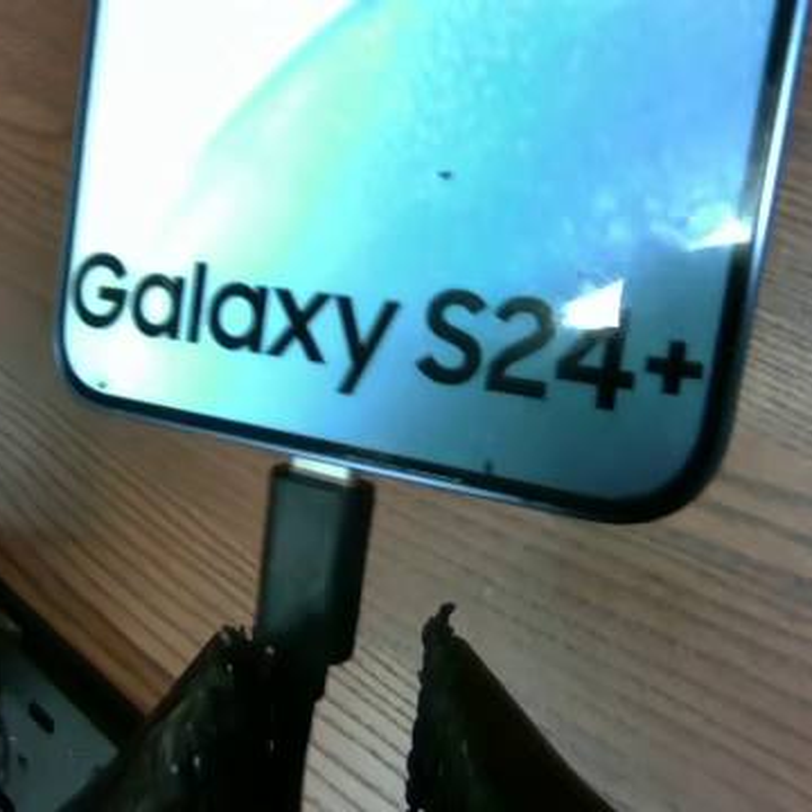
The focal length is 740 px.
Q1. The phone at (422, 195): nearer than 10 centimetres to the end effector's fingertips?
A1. Yep.

